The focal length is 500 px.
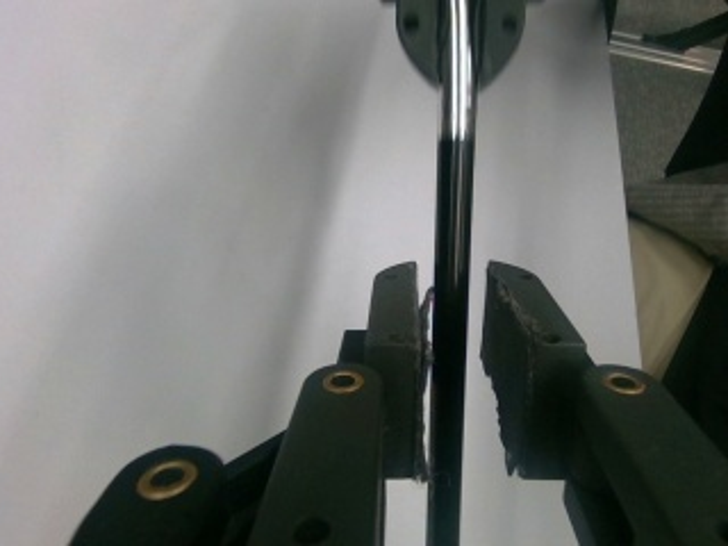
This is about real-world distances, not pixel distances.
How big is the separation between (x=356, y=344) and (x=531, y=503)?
0.13 metres

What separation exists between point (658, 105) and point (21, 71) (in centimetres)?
129.1

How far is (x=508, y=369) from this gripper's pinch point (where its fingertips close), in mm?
27

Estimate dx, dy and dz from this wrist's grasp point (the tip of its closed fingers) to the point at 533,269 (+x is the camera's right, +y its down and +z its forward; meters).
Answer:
(0.056, -0.009, 0.105)

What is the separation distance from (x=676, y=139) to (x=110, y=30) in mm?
1218

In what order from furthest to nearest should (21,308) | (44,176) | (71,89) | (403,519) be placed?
(71,89) → (44,176) → (21,308) → (403,519)

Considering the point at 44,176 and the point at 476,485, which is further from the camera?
the point at 44,176

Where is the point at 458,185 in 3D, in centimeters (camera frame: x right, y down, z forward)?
(1.8, -1.6, 9.1)

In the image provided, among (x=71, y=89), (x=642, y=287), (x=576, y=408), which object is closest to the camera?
(x=576, y=408)

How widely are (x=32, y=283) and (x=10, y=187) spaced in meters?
0.05

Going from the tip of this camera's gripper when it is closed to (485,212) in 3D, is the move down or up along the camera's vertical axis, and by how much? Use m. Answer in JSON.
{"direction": "up", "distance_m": 0.036}

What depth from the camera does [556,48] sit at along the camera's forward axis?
279mm

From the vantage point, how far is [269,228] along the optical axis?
22.1cm

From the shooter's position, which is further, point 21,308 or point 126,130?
point 126,130

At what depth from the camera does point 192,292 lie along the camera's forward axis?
20.7cm

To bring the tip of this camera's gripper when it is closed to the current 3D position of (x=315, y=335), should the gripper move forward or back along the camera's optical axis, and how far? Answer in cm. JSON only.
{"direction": "forward", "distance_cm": 8.9}

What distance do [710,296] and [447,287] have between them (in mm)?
297

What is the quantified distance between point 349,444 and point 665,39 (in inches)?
61.32

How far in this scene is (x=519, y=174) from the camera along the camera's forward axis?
24.0 centimetres

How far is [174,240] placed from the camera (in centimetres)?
21.7

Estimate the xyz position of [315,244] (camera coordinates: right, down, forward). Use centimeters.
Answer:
(-2.1, -1.2, 21.9)

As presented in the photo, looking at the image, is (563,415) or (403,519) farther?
(403,519)

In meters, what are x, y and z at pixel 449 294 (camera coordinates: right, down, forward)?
(0.017, 0.004, 0.094)

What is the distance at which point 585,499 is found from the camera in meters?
0.07

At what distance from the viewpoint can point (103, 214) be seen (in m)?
0.22

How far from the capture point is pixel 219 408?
0.19m

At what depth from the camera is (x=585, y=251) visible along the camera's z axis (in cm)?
22.2
